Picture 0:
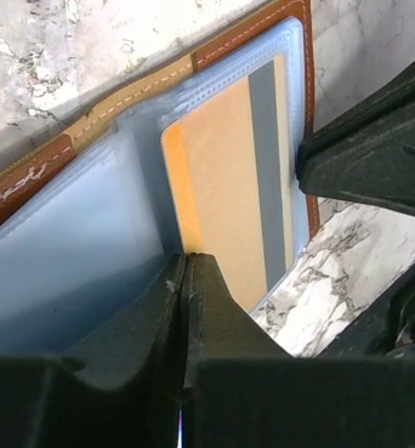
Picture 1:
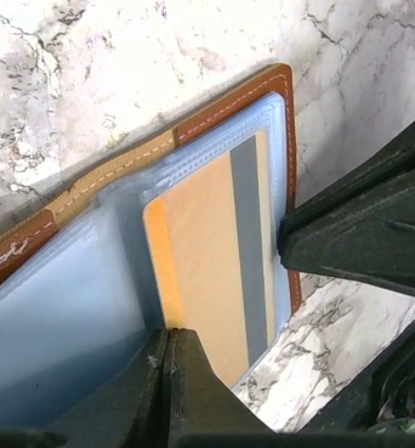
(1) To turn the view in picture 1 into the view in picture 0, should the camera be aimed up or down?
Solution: down
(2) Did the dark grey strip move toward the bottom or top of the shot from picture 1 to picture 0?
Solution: top
